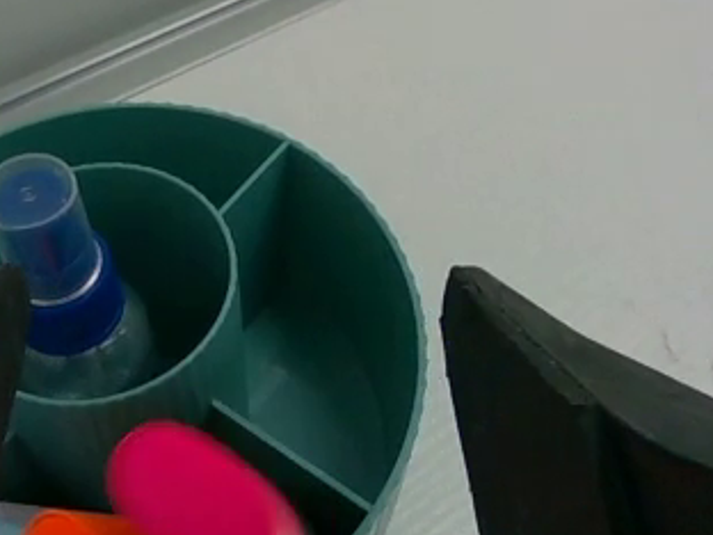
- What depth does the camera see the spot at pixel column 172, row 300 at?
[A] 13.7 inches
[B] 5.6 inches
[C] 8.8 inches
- C
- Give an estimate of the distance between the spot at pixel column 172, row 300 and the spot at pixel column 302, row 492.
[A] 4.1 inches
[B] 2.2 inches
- B
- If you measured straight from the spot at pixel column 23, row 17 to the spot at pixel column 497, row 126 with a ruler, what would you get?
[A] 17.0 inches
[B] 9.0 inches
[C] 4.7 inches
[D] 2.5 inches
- B
